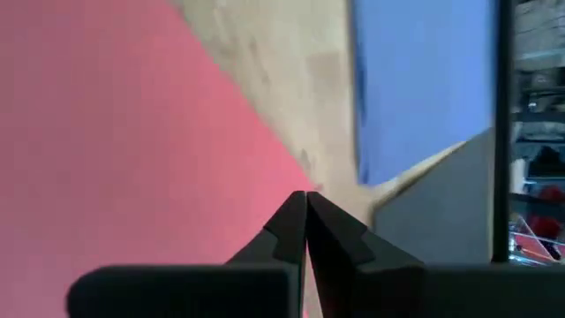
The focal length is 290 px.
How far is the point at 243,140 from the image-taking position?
154 millimetres

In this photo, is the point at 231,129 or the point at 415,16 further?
the point at 415,16

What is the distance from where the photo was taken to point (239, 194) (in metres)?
0.156

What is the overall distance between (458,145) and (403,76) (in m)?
0.152

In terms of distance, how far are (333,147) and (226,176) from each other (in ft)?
0.274

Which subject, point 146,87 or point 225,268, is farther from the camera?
point 146,87

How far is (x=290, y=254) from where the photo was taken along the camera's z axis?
6.1cm

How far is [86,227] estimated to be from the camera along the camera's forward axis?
4.40 inches

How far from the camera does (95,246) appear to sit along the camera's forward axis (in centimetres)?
11.4

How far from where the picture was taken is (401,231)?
10.67 inches

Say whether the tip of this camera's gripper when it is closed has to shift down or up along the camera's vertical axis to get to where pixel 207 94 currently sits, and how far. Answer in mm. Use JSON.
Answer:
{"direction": "up", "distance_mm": 50}

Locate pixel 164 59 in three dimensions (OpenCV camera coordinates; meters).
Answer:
(-0.051, -0.044, 0.125)

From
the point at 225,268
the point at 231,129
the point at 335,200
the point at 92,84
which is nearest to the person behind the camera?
the point at 225,268

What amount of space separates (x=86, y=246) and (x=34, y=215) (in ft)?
0.069

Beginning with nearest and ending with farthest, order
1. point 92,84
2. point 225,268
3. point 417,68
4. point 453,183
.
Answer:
point 225,268 → point 92,84 → point 417,68 → point 453,183

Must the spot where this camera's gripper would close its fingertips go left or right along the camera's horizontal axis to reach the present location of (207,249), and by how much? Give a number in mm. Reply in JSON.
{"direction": "left", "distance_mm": 49}

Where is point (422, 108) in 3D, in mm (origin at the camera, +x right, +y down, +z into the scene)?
(135, -50, 275)

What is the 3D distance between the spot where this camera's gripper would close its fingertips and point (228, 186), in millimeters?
57

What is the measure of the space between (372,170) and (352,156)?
0.027 meters

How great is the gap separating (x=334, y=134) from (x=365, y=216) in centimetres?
7.9

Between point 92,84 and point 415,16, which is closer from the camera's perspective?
point 92,84

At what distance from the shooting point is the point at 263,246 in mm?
64

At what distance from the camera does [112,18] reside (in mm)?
111

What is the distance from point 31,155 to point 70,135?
13 millimetres

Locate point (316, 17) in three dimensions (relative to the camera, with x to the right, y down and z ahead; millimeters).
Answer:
(22, -89, 179)

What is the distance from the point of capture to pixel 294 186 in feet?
0.591

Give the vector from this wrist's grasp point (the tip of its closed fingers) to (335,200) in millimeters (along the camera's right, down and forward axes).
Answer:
(28, 10, 98)
